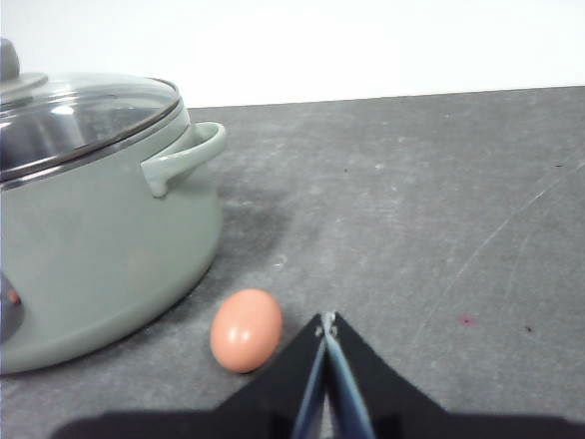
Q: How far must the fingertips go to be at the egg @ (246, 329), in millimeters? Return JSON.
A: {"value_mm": 145}
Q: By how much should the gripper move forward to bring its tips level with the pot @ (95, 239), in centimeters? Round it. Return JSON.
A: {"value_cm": 13}
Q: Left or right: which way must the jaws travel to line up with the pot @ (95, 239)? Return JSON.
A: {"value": "left"}
